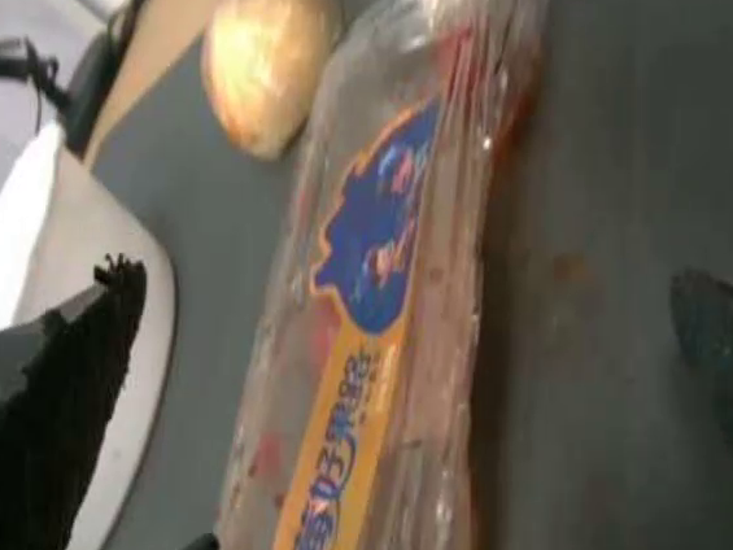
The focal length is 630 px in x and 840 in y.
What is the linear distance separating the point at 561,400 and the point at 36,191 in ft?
1.216

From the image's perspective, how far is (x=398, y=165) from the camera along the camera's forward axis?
211 mm

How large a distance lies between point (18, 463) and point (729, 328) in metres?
0.110

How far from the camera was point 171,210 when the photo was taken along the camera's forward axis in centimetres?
45.4

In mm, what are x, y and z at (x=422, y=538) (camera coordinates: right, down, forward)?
(14, 50, 159)

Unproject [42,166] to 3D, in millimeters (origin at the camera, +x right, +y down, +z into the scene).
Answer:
(-208, -52, 401)

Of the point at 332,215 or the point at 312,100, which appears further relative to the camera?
the point at 312,100

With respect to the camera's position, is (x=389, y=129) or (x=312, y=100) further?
(x=312, y=100)

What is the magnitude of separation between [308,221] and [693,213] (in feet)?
0.420

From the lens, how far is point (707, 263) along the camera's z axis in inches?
6.48

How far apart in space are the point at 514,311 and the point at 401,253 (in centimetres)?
4.2

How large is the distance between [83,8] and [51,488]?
1.010 m

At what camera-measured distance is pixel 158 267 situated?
38.7 cm

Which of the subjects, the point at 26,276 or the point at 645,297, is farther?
the point at 26,276

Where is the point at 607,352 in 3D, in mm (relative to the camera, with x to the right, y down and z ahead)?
(68, 16, 177)

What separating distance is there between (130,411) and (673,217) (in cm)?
27.1

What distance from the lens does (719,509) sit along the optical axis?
5.68 inches

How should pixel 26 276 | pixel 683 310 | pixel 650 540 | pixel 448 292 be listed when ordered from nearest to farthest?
1. pixel 683 310
2. pixel 650 540
3. pixel 448 292
4. pixel 26 276

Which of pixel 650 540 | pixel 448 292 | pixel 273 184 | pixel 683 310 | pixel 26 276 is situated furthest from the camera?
pixel 273 184

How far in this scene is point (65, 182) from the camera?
340 mm

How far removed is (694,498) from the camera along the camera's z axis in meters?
0.149

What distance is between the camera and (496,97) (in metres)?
0.206

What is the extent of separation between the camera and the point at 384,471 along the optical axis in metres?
0.167
